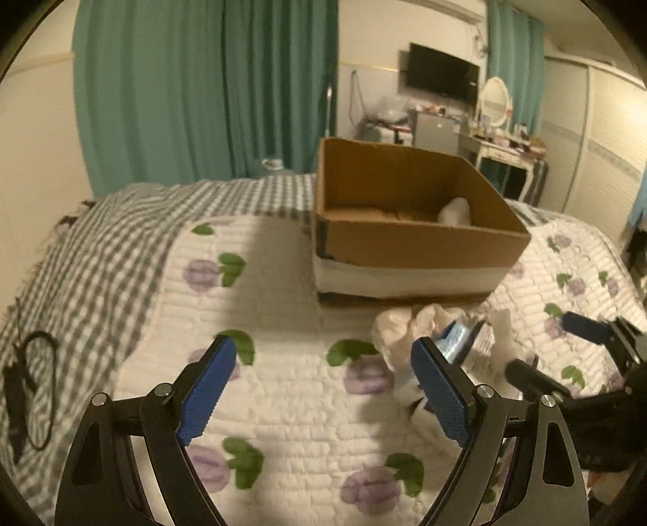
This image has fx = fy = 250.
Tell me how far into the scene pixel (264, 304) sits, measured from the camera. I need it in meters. About 0.248 m.
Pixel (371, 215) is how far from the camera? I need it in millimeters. About 350 mm.
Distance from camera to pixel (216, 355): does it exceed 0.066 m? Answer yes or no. Yes.
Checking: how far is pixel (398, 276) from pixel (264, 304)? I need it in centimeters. About 13.4 cm.
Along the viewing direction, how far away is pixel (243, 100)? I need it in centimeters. About 155.9 cm.
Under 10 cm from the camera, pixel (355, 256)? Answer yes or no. No.
